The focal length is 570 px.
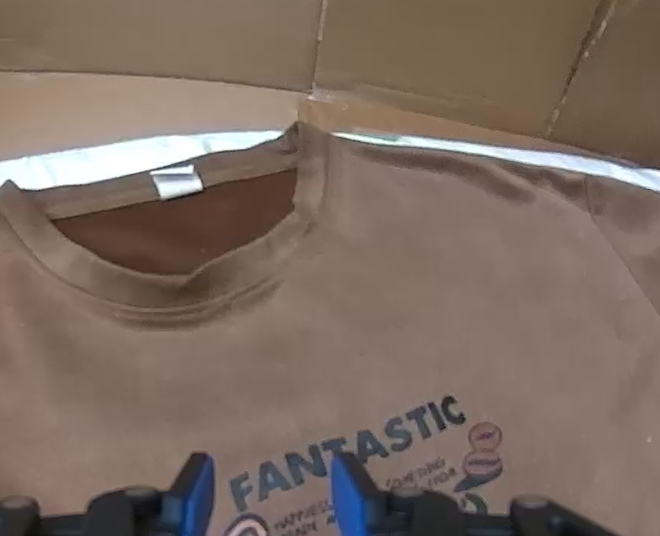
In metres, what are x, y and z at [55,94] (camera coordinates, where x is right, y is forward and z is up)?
(-0.210, 0.388, 0.143)

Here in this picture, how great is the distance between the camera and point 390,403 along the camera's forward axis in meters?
0.239

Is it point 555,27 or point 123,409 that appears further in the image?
point 555,27

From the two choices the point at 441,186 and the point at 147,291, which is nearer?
the point at 147,291

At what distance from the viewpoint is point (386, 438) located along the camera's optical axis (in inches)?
8.97

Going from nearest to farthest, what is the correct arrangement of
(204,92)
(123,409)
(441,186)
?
1. (123,409)
2. (441,186)
3. (204,92)

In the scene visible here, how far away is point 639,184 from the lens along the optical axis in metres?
0.384

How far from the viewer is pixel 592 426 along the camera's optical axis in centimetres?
25.5

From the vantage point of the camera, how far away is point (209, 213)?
29.5 cm

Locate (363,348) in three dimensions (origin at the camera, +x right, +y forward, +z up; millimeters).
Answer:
(16, 256, -37)

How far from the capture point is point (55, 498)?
0.190m

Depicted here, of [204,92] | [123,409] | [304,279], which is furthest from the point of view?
[204,92]

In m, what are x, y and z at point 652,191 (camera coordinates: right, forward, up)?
(0.252, 0.382, 0.065)

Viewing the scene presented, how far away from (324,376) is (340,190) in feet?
0.415

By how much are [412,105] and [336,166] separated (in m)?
0.132

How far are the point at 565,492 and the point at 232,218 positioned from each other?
0.716ft

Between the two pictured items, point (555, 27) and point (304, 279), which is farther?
point (555, 27)

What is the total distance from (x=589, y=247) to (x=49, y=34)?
42.8 centimetres

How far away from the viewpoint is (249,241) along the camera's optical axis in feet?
0.946

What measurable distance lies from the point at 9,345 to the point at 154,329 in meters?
0.071

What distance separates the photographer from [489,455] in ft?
0.766

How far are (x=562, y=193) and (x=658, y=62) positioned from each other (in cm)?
15.0

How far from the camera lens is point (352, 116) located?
1.359 feet
